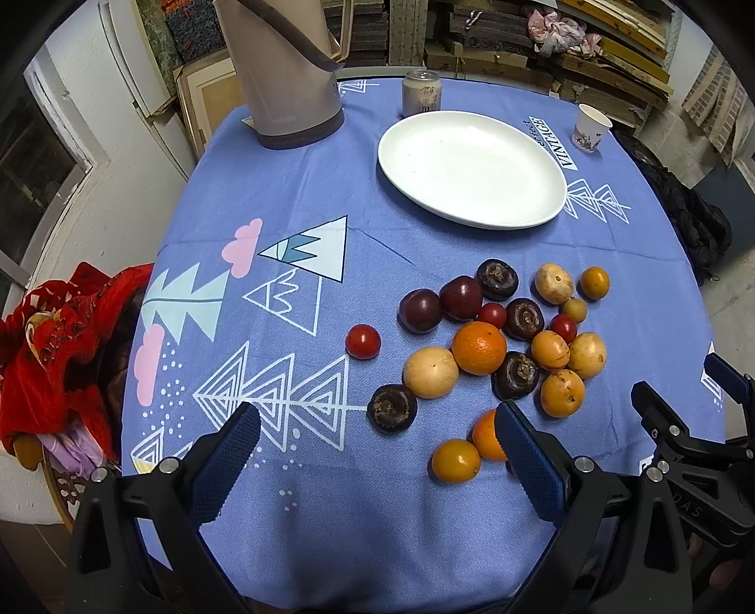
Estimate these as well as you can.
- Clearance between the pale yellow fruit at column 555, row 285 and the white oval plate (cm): 4.4
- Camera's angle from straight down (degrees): 25
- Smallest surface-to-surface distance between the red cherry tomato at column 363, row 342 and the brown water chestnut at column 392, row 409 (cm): 2.9
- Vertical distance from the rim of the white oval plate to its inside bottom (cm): 2.9
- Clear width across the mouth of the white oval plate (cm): 24.5
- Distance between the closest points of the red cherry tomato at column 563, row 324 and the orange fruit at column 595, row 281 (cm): 5.3
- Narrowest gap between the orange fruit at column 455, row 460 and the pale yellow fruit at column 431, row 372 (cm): 3.7
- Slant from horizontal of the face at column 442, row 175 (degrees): 1
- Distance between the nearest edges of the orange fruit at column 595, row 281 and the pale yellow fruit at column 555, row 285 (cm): 2.6
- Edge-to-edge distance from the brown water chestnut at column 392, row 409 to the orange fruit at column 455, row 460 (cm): 3.0
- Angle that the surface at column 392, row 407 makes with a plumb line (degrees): 81
